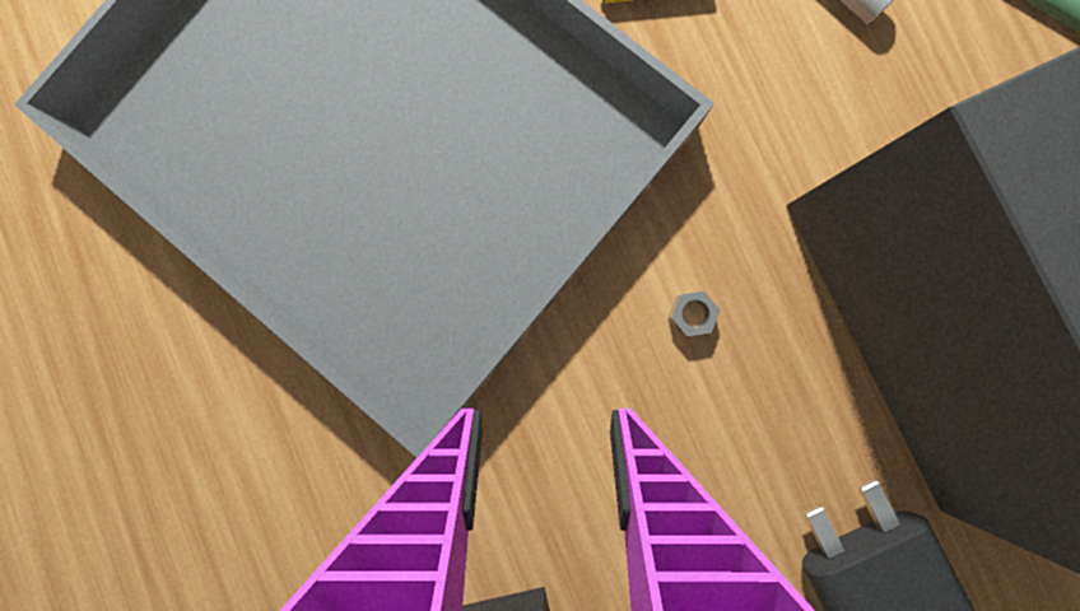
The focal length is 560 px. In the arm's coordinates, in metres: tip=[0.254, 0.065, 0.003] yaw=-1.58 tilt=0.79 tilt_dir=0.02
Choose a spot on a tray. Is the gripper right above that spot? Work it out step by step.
Tray: at (373, 167)
Going straight down, the gripper lands at: (551, 391)
Offset right in the picture ~ -0.072 m
Offset up in the picture ~ 0.090 m
Picture right, in the arm's axes = (cos(yaw), sin(yaw)) = (cos(-1.58), sin(-1.58)) = (-0.009, -1.000)
Picture up, in the arm's axes = (-sin(yaw), cos(yaw)) = (1.000, -0.009)
Move = offset right * picture right + offset up * picture up = -0.072 * (-0.009, -1.000) + 0.090 * (1.000, -0.009) = (0.091, 0.071) m
New position = tip + move = (0.254, 0.065) + (0.091, 0.071) = (0.345, 0.136) m
Length of the move = sqrt(0.091**2 + 0.071**2) = 0.115 m
Lined up (within 0.02 m)? 0.115 >= 0.02, so no
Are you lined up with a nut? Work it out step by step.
Nut: at (707, 308)
Going straight down, the gripper lands at: (551, 391)
Offset right in the picture ~ 0.060 m
Offset up in the picture ~ 0.033 m
Picture right, in the arm's axes = (cos(yaw), sin(yaw)) = (cos(-1.58), sin(-1.58)) = (-0.009, -1.000)
Picture up, in the arm's axes = (-sin(yaw), cos(yaw)) = (1.000, -0.009)
Move = offset right * picture right + offset up * picture up = 0.060 * (-0.009, -1.000) + 0.033 * (1.000, -0.009) = (0.032, -0.060) m
New position = tip + move = (0.254, 0.065) + (0.032, -0.060) = (0.286, 0.005) m
Length of the move = sqrt(0.032**2 + (-0.060)**2) = 0.068 m
Lined up (within 0.02 m)? 0.068 >= 0.02, so no
